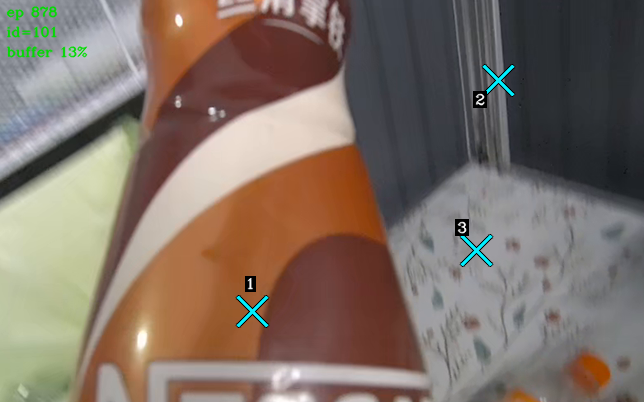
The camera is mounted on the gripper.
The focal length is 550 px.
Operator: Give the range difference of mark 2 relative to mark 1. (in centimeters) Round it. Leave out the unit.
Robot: 72
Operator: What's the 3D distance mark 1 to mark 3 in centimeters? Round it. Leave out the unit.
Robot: 64
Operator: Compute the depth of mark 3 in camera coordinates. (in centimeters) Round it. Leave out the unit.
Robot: 67
